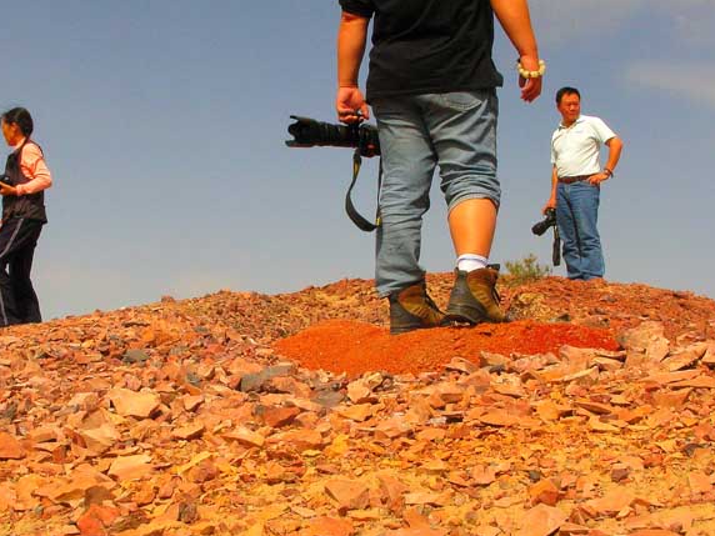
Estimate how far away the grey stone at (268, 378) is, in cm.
427.3
